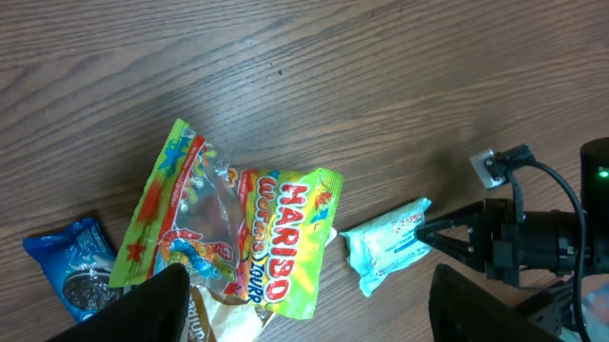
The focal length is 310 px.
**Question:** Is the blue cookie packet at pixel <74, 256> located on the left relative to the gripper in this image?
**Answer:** yes

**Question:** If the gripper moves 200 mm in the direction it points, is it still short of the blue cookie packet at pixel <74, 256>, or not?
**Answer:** no

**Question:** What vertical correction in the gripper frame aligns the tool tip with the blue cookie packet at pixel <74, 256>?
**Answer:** 112 mm down

